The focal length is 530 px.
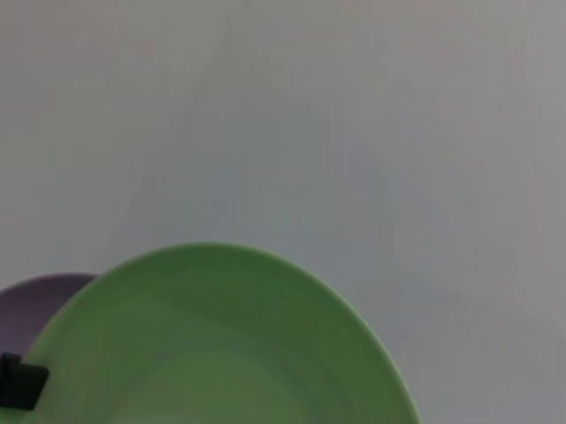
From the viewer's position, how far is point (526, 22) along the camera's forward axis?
56.8 cm

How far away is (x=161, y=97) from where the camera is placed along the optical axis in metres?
0.61

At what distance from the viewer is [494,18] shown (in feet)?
1.89

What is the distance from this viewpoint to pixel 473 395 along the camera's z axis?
47.2 centimetres

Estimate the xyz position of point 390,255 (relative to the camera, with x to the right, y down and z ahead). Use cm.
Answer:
(9.9, 4.1, 52.0)

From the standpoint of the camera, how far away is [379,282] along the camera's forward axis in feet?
1.69

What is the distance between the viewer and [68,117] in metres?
0.61

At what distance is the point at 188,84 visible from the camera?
2.006 ft

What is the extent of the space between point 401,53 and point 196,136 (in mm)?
240

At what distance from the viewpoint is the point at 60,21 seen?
655mm

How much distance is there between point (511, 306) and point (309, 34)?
1.181 feet

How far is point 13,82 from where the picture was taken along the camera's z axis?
2.065ft

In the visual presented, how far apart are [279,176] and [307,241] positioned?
0.08m

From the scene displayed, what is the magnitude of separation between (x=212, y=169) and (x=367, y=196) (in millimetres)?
168

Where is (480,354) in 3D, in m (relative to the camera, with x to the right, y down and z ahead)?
(0.171, 0.126, 0.481)

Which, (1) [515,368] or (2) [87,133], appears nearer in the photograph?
(1) [515,368]

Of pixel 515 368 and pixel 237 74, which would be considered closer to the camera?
pixel 515 368

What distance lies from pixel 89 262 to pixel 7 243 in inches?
3.67

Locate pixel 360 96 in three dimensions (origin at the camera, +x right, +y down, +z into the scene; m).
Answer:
(0.077, -0.125, 0.576)

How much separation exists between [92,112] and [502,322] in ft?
1.58
